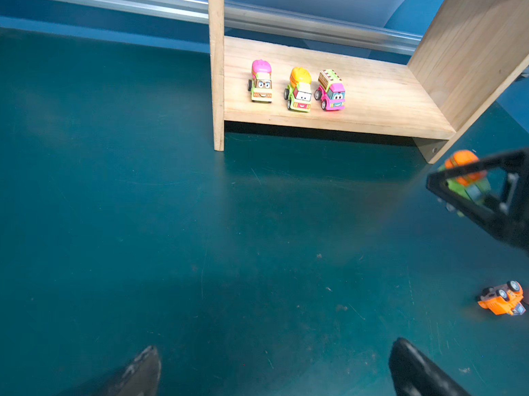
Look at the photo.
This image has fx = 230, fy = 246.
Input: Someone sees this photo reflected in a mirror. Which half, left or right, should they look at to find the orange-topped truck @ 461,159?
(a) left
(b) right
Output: a
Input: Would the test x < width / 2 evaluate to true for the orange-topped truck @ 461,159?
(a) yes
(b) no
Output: b
